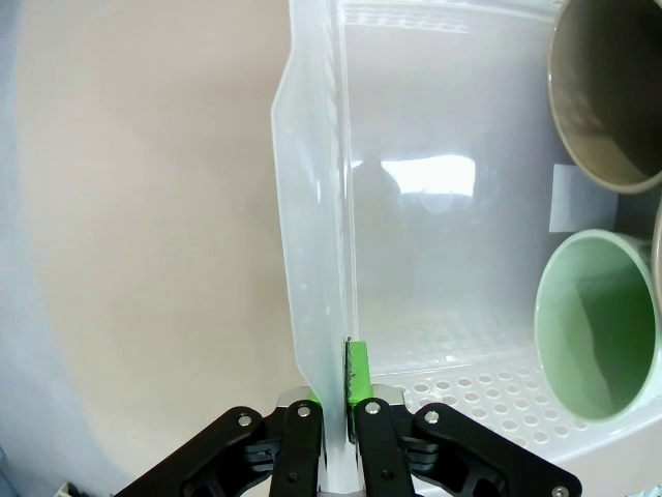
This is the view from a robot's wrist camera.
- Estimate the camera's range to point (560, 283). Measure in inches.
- 7.1 inches
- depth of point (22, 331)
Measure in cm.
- 27.8 centimeters
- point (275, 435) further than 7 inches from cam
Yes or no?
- no
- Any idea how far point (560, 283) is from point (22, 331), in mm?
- 451 millimeters
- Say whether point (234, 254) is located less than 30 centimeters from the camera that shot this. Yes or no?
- yes
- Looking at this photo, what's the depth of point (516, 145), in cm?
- 19.8 centimeters
